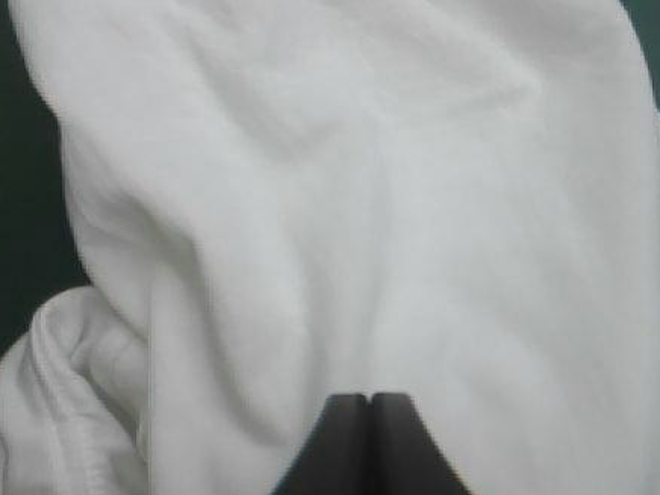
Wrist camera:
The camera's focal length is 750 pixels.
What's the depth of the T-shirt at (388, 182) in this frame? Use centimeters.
19.7
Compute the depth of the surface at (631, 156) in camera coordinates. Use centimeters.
19.8
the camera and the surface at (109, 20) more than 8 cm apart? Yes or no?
Yes
